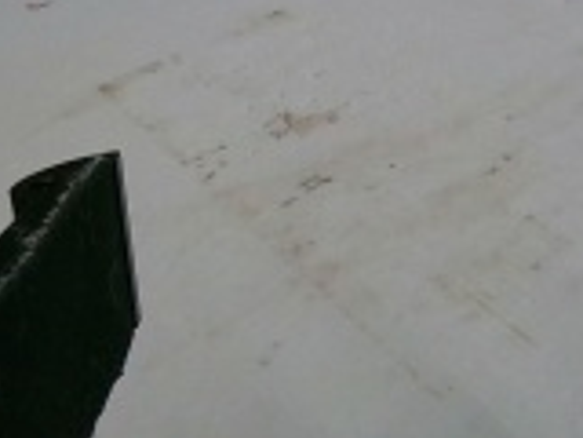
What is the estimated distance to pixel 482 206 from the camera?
7.62 inches

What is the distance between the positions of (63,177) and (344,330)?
0.282ft

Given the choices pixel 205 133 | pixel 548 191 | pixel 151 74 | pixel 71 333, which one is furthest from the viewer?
pixel 151 74

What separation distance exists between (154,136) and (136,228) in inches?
1.71

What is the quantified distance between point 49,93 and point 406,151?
0.133 metres

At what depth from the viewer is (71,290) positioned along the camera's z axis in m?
0.092

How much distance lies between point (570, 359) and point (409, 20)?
15.7 cm

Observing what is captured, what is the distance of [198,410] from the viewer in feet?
0.527

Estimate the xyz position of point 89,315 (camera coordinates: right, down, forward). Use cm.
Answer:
(-2.4, 1.2, 9.7)

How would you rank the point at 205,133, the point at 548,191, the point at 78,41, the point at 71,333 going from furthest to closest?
the point at 78,41 → the point at 205,133 → the point at 548,191 → the point at 71,333

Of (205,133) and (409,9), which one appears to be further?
(409,9)

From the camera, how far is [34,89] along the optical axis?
11.16 inches

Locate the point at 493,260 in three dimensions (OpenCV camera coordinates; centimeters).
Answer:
(4.6, 1.0, 17.8)

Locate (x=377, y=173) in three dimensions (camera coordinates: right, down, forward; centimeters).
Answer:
(2.3, -1.2, 21.2)

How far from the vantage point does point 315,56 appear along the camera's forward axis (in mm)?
268

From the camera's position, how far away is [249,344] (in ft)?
0.565

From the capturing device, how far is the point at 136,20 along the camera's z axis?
315 millimetres

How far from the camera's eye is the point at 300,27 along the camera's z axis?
28.6 cm

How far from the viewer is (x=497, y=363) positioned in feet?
0.511

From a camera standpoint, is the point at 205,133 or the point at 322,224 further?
the point at 205,133

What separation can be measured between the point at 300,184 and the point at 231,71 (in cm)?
7.3

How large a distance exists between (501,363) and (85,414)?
0.295ft

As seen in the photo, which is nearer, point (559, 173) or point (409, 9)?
point (559, 173)
